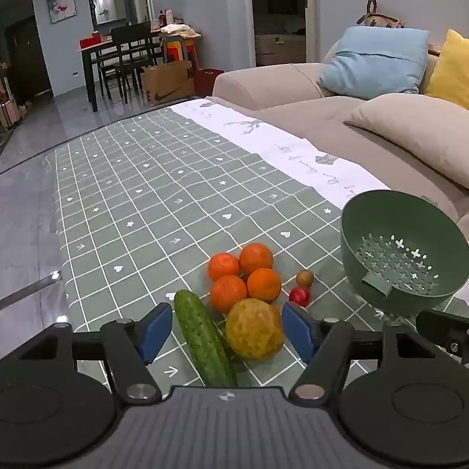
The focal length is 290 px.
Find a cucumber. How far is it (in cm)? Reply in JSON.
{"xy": [204, 341], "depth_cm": 28.9}
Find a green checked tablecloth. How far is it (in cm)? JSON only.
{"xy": [148, 198], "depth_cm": 54.9}
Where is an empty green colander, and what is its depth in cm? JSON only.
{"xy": [406, 256], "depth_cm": 38.9}
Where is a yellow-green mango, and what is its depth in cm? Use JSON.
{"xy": [255, 329], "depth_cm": 27.1}
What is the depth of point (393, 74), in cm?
82.1
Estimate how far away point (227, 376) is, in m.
0.264
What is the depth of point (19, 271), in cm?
101.0
